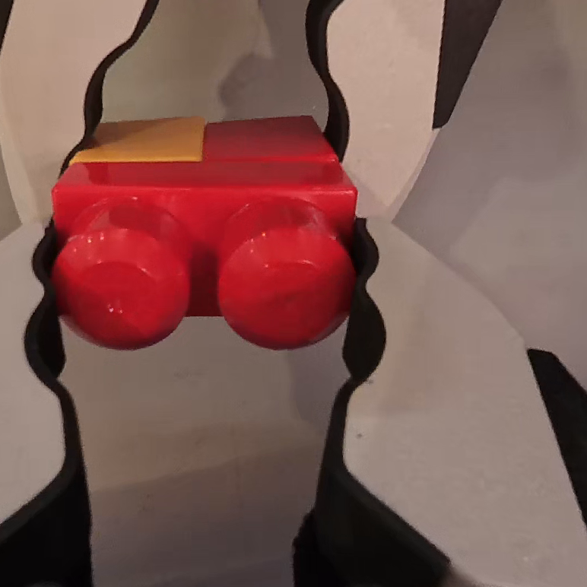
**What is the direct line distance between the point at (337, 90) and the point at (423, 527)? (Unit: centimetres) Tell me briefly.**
10.5 cm or so.

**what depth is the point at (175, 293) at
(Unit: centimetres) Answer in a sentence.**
The depth is 11.2 cm.

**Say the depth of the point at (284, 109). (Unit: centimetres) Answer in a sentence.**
That's 28.4 cm.

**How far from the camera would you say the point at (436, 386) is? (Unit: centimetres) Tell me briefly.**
8.7 cm from the camera.

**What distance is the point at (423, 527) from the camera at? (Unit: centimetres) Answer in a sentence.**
Its depth is about 6.9 cm.

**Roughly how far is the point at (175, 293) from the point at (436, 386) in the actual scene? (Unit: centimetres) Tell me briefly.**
Approximately 5.0 cm.

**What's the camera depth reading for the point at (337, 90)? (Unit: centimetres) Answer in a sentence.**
The point at (337, 90) sits about 14.5 cm away.

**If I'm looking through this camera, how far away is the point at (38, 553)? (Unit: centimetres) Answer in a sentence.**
It's roughly 6.7 cm from the lens.

